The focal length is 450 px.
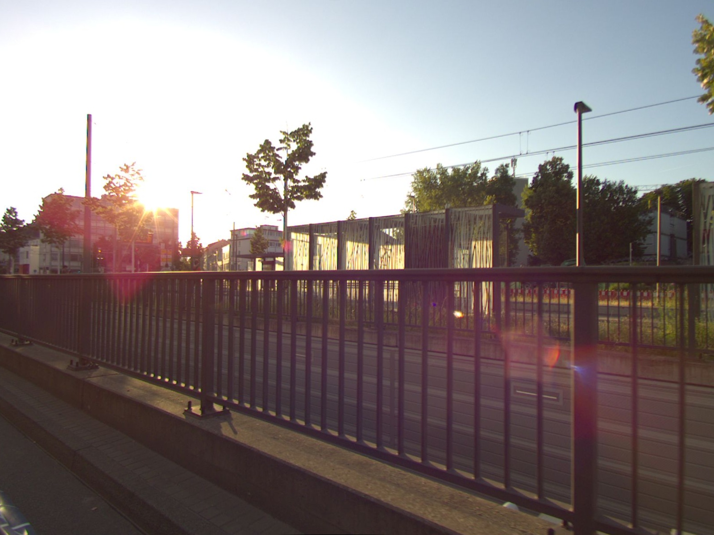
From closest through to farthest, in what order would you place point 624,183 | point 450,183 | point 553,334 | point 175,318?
point 553,334 → point 175,318 → point 624,183 → point 450,183

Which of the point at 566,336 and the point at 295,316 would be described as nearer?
the point at 566,336

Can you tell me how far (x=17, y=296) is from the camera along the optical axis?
20.2ft

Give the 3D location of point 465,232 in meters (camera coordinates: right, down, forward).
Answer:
(2.59, -0.83, 10.78)

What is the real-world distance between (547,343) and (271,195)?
8653 mm

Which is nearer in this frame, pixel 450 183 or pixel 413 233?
pixel 413 233

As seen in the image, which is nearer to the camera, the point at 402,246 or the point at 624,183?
the point at 402,246

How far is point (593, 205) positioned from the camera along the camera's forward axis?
5406cm

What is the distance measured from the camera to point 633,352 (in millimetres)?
6069

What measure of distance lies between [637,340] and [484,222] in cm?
477

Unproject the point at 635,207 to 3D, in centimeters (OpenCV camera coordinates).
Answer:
(3157, -660, 5209)

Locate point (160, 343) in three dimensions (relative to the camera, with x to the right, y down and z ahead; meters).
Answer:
(-6.22, 2.32, 13.81)

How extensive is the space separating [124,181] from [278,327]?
1332 centimetres

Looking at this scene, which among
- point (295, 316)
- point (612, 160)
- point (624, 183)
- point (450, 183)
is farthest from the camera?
point (450, 183)

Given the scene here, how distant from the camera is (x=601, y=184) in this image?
56.7 metres

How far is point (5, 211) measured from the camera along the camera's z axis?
3145 centimetres

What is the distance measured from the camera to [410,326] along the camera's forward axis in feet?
27.4

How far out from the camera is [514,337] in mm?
7727

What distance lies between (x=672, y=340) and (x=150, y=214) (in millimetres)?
19934

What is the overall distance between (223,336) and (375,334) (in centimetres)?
500

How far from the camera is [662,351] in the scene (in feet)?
20.5

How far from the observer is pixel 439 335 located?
309 inches

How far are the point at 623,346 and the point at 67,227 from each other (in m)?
28.5
